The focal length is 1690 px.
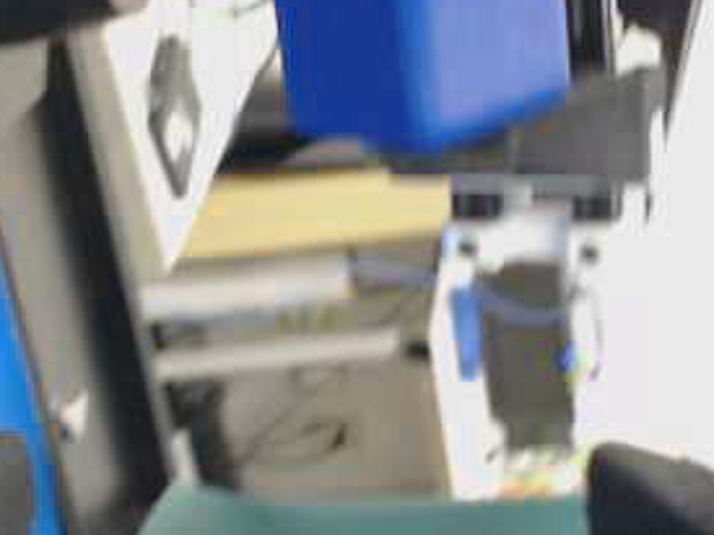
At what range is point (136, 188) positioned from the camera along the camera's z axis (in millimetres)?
1199

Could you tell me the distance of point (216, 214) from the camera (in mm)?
2643

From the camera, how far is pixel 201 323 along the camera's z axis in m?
2.91

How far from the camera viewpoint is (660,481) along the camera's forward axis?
137 millimetres

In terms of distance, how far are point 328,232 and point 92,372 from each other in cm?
175.2

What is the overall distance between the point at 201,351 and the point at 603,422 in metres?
0.77

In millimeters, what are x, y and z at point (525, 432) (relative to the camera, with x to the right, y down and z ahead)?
(270, 264, 2692)

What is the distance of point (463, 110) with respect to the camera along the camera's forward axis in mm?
296

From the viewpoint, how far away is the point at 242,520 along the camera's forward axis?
38.16 inches

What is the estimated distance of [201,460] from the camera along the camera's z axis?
3.23 meters

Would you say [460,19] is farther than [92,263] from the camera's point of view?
No

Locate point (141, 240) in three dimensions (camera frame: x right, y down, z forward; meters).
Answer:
(-0.154, -0.019, 1.214)

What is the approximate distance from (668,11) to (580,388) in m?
2.30

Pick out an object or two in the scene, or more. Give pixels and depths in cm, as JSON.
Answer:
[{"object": "block", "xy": [416, 6], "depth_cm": 28.5}]

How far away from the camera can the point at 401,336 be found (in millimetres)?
2563

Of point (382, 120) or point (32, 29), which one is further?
point (32, 29)

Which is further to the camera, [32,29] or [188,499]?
[188,499]

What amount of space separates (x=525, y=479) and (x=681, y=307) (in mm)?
824
